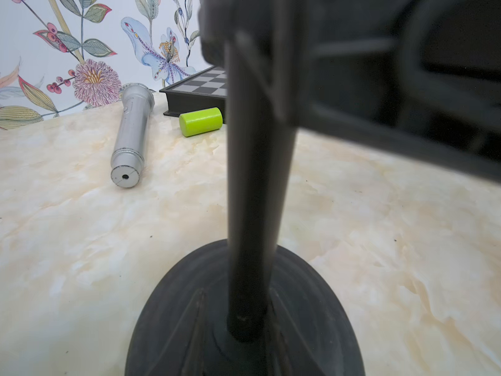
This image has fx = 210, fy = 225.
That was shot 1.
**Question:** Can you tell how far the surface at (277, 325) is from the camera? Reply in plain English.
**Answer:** 7 centimetres or so.

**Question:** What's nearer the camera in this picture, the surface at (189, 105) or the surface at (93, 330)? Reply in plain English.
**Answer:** The surface at (93, 330).

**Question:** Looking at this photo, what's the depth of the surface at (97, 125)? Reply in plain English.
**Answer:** It's 33 centimetres away.

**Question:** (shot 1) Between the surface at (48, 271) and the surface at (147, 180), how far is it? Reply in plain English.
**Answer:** Around 11 centimetres.

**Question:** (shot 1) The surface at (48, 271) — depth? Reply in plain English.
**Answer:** Maybe 14 centimetres.

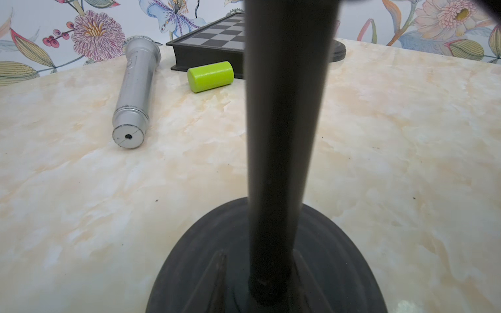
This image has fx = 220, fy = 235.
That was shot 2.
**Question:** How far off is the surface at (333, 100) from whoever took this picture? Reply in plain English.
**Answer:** I'd estimate 29 centimetres.

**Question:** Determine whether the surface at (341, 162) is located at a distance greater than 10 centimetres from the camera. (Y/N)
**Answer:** Y

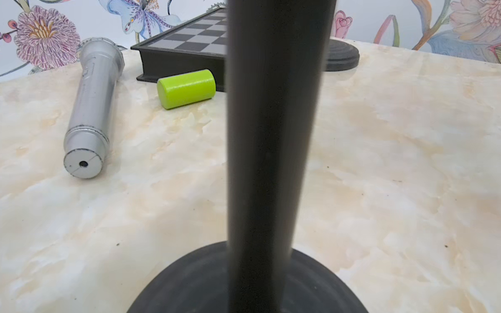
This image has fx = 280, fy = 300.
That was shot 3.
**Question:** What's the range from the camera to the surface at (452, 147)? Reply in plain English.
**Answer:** About 26 centimetres from the camera.

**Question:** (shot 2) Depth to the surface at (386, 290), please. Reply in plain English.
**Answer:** I'd say 13 centimetres.

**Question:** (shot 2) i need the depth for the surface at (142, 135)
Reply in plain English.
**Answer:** The depth is 21 centimetres.

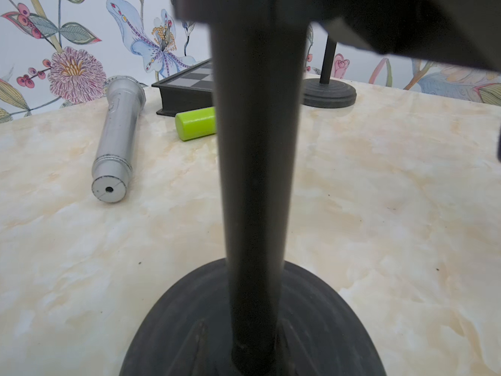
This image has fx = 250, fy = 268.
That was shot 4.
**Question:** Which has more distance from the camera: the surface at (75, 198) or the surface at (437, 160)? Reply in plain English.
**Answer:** The surface at (437, 160) lies farther out.

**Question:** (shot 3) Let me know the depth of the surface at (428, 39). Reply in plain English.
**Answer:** Roughly 57 centimetres from the viewpoint.

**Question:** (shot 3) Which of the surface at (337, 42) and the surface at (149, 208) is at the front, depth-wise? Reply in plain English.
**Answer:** Looks like the surface at (149, 208).

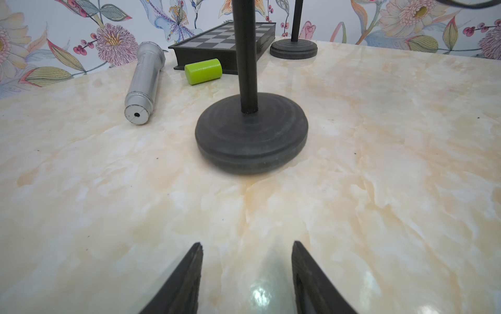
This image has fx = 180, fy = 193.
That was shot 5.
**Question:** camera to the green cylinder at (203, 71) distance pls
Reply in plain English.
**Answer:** I'd estimate 30 centimetres.

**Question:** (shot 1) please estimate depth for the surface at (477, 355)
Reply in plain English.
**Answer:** Maybe 12 centimetres.

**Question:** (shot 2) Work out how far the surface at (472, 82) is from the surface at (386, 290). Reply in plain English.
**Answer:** About 39 centimetres apart.

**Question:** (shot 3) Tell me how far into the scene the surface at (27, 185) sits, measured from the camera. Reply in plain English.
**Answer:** That's 20 centimetres.

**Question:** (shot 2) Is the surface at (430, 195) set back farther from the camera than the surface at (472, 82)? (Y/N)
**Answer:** N

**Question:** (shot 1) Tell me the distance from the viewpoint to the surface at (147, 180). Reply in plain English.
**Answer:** Its depth is about 22 centimetres.

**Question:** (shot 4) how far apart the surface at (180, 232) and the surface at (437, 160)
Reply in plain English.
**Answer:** Around 29 centimetres.

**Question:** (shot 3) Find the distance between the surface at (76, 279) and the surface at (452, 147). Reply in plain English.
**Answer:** About 31 centimetres apart.

